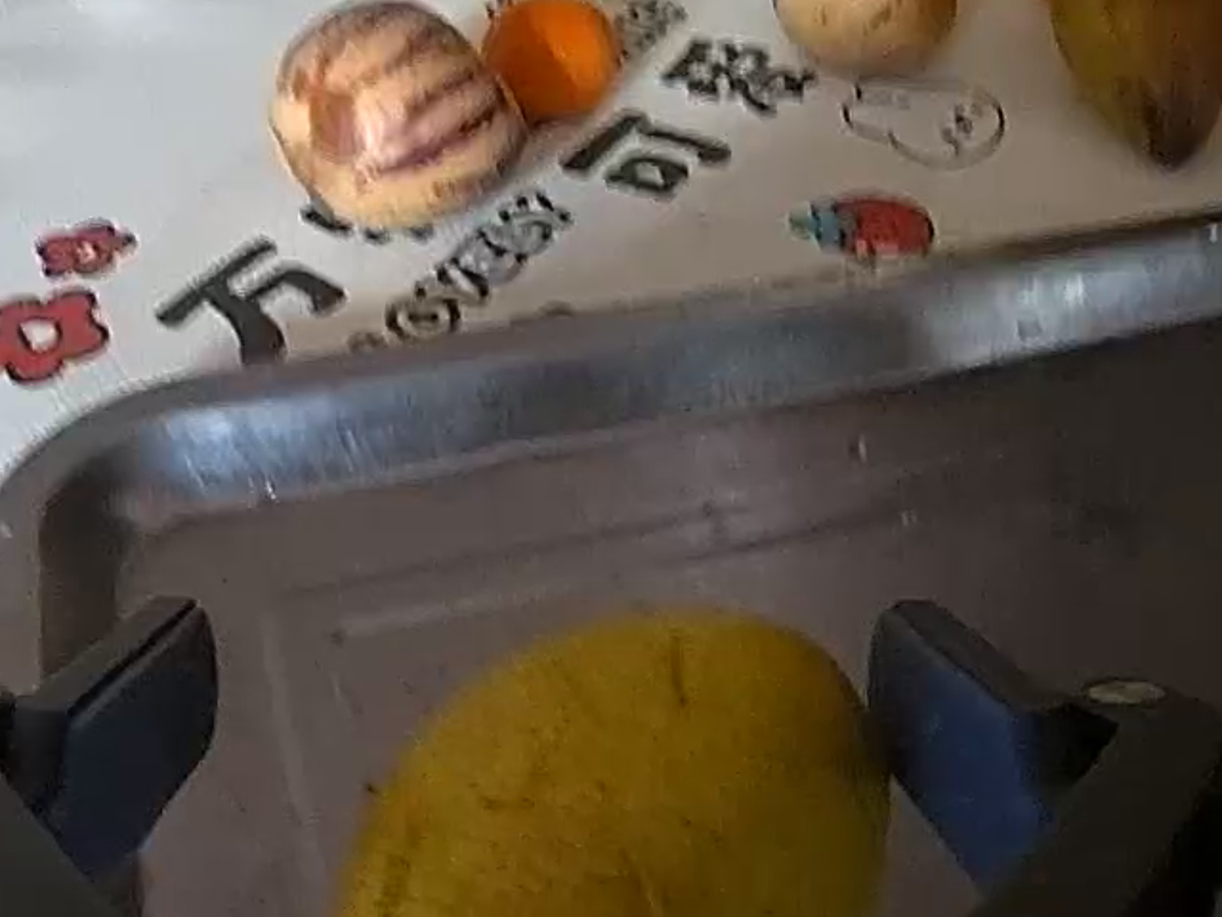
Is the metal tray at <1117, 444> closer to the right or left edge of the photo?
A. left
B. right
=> B
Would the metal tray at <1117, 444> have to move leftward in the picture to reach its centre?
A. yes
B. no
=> A
